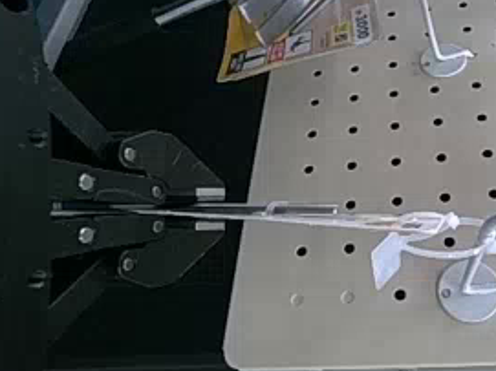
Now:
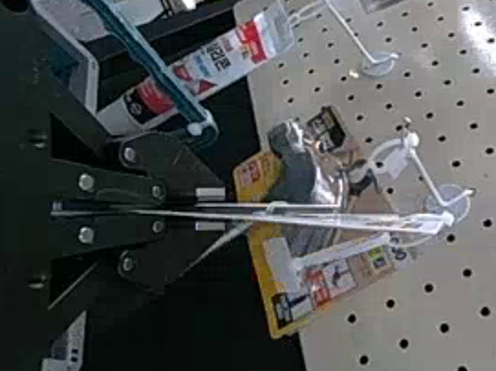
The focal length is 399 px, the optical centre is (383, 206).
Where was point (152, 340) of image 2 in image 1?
[128, 114]
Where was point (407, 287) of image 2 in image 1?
[374, 121]
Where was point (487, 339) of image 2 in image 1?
[433, 180]
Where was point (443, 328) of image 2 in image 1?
[395, 164]
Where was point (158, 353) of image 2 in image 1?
[129, 125]
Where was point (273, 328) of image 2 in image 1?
[222, 74]
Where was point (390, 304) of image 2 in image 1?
[354, 133]
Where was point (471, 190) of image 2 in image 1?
[471, 53]
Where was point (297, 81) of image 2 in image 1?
out of view
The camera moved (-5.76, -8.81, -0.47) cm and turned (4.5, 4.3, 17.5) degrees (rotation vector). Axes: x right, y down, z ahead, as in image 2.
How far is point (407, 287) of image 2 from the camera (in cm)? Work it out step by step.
In image 1: (374, 121)
Lens distortion: small
With the camera's turn undone = (374, 121) rotated by (-4.5, -4.3, -17.5) degrees = (324, 163)
Disparity in y = 163 − 287 = -124 px
Pixels from centre = 163 − 206 = -43 px
Depth = (focal length × move down − pixels from centre × move ahead) ÷ disparity = (399 × (-8.81) − (-43) × (-0.47)) ÷ (-124) = (-3515.19 − 20.21) ÷ (-124) = -3535.4 ÷ (-124) = 28.5 cm
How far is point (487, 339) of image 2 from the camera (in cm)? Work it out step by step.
In image 1: (433, 180)
Lens distortion: small
With the camera's turn undone = (433, 180) rotated by (-4.5, -4.3, -17.5) degrees = (398, 202)
Disparity in y = 202 − 339 = -137 px
Pixels from centre = 202 − 206 = -4 px
Depth = (focal length × move down − pixels from centre × move ahead) ÷ disparity = (399 × (-8.81) − (-4) × (-0.47)) ÷ (-137) = (-3515.19 − 1.88) ÷ (-137) = -3517.07 ÷ (-137) = 25.7 cm
